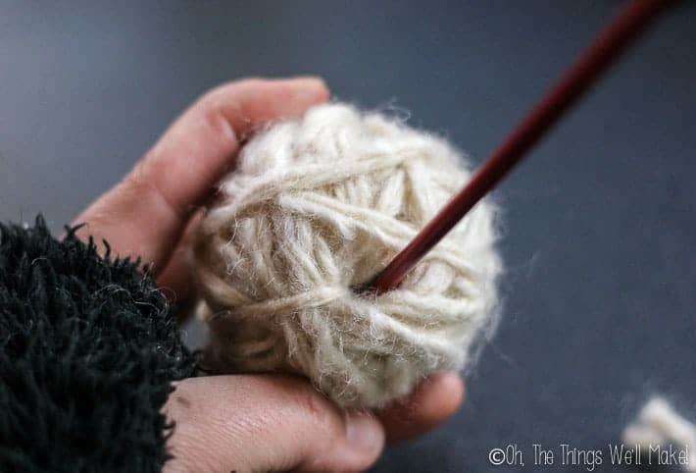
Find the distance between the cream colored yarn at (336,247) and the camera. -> 8.3 inches
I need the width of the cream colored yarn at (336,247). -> 2.6 inches
